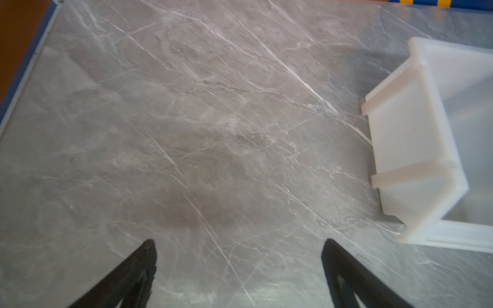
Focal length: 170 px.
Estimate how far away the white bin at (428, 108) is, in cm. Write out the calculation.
True size ≈ 18.2 cm
Edges: (427, 39), (427, 244)
Size in pixels = 244 - 39 = 205 px
Distance = focal length * true size / size in pixels = 170 * 18.2 / 205 = 15.1 cm
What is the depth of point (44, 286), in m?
0.150
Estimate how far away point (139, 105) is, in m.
0.211
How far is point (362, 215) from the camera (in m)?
0.190
